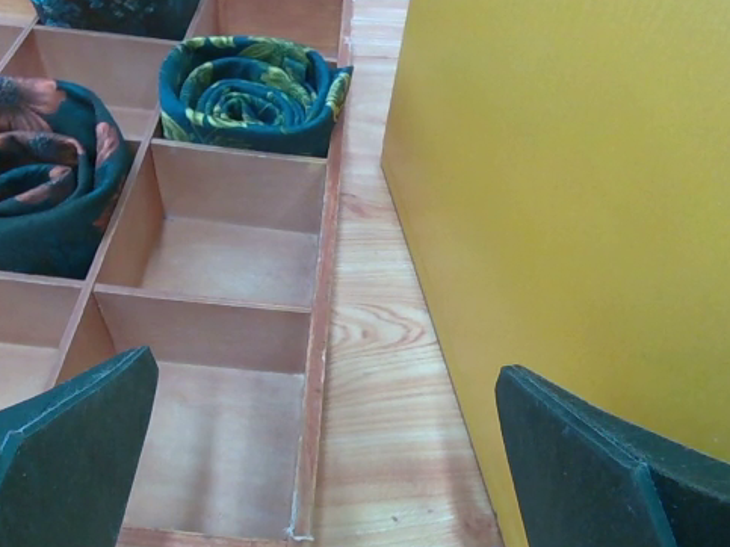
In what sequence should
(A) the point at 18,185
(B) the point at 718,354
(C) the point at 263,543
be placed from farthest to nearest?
1. (A) the point at 18,185
2. (C) the point at 263,543
3. (B) the point at 718,354

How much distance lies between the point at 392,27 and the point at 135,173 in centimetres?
27.1

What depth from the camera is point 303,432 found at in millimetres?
184

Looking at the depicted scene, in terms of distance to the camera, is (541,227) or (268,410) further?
(268,410)

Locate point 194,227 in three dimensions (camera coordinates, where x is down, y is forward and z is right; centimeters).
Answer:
(-2.3, 29.4, -8.6)

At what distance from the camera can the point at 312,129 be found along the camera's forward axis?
27.2 centimetres

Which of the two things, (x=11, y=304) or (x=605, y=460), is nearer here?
(x=605, y=460)

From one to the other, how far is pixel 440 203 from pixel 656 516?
18.6 centimetres

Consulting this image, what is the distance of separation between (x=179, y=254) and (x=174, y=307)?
0.071 m

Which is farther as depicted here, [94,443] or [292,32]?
[292,32]

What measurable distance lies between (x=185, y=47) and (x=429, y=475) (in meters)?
0.235

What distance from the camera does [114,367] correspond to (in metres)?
0.125

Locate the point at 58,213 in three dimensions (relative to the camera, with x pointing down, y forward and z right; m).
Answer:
(-0.021, 0.204, -0.109)

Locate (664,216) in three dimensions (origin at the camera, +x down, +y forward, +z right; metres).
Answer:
(-0.012, 0.130, 0.064)

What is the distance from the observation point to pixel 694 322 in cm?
12.3

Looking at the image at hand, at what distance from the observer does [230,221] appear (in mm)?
297

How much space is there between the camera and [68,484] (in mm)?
97

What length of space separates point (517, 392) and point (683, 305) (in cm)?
3.9

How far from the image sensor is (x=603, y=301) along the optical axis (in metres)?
0.151

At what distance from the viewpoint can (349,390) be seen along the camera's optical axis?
0.819ft

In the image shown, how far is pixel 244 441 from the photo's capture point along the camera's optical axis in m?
0.226

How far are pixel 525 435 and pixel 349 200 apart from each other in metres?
0.214

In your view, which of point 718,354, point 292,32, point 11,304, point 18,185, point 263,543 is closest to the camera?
point 718,354
